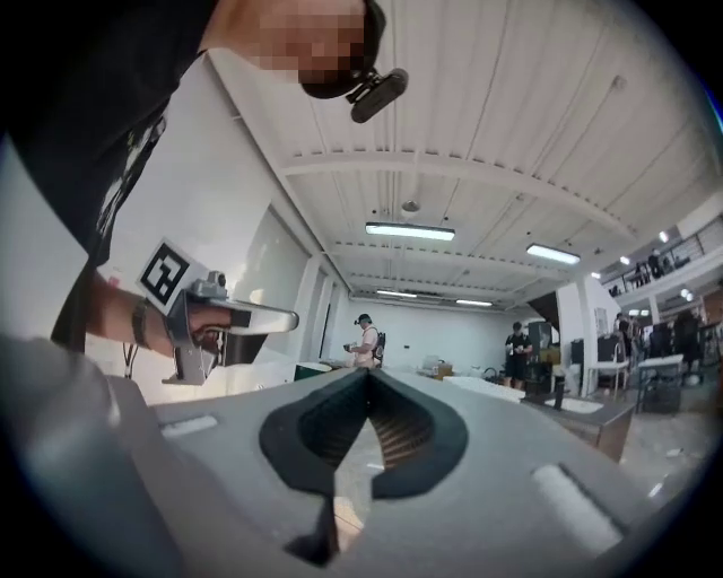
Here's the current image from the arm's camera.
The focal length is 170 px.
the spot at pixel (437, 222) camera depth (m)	2.4
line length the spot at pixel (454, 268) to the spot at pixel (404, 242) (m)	1.6
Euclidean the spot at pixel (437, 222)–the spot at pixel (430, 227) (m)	0.4
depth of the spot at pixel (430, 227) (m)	2.1
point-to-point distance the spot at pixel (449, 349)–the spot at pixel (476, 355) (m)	1.0
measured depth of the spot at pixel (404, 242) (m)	3.0
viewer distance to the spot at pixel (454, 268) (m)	3.8
